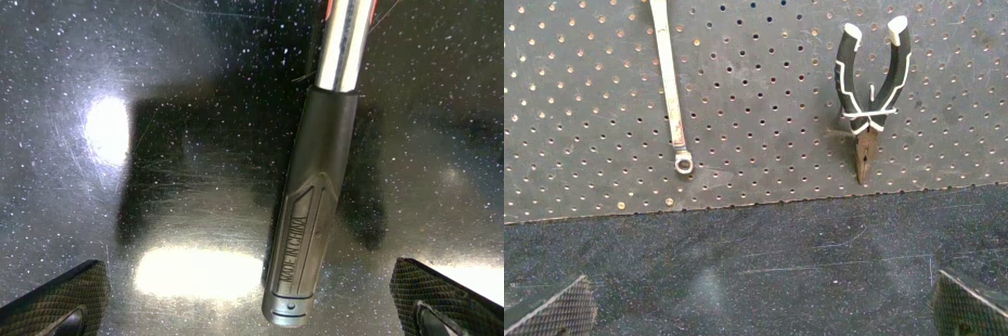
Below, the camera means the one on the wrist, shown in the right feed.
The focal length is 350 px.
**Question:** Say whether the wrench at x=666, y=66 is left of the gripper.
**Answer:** Yes.

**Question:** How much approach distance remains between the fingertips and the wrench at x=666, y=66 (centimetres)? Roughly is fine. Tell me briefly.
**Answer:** 24 cm ahead.

